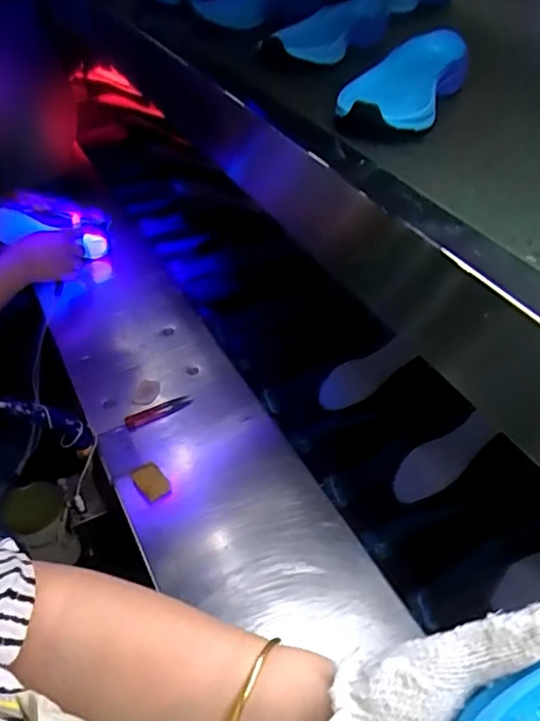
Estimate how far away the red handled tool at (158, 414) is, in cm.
82.3
